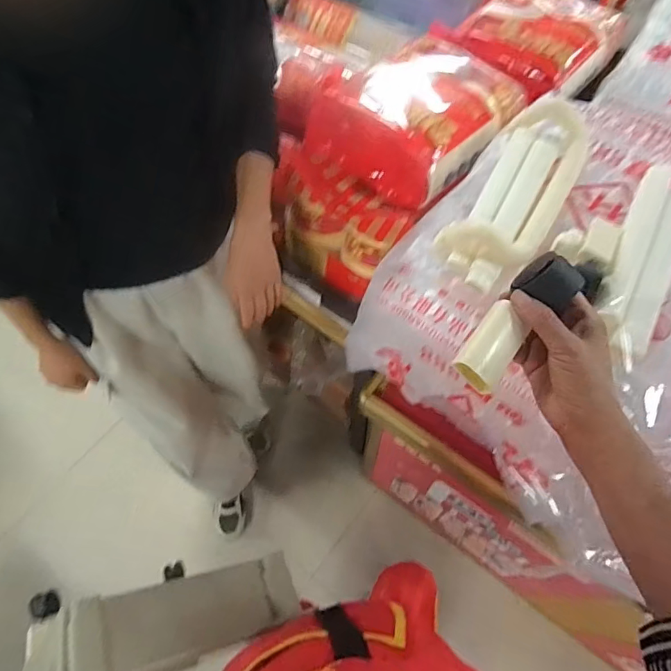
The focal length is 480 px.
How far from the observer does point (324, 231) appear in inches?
32.24

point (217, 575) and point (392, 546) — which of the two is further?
point (392, 546)

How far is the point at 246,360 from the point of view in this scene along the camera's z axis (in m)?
1.056

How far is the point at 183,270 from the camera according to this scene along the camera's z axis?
0.724m

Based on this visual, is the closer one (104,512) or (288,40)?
(288,40)

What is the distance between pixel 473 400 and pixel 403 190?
1.137ft

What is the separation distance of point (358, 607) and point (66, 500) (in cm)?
149.0

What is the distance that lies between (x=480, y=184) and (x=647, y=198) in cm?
20.6

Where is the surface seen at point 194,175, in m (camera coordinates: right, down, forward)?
(-0.191, -0.218, 0.653)

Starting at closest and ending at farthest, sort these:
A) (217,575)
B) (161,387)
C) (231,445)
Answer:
(217,575) → (161,387) → (231,445)

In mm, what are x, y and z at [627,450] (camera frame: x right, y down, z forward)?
(209, 82, 343)

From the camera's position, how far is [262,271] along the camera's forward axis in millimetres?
699

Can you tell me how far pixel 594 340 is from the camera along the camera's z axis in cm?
37.4

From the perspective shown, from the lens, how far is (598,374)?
359 millimetres

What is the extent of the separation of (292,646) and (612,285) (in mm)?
516

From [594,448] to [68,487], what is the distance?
5.862ft

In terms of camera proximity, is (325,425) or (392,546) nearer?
(392,546)

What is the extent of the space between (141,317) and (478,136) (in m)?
0.610

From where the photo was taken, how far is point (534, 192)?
0.629 metres

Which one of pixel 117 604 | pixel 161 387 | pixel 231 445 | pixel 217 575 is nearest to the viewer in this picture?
pixel 117 604

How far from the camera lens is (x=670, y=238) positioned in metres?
0.580

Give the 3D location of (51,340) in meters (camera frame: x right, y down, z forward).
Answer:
(-0.487, 0.009, 0.823)

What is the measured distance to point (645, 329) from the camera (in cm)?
53.1
